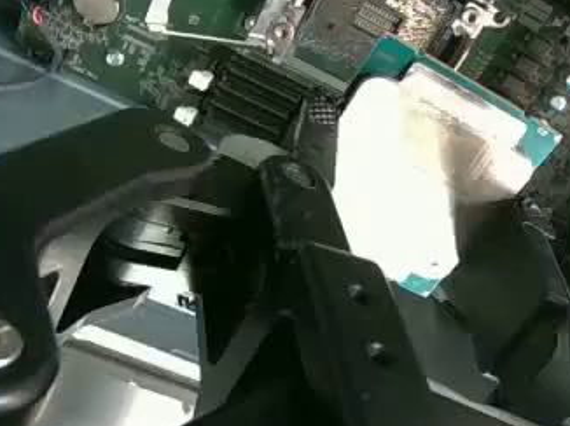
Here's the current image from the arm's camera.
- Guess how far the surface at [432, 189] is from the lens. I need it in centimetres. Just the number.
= 14.5
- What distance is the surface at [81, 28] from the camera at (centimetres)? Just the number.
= 33.0
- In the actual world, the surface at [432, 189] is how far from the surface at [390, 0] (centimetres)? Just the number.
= 17.7
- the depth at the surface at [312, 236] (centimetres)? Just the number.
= 10.0
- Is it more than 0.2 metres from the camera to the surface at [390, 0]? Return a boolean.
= true
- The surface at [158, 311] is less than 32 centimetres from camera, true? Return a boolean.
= true
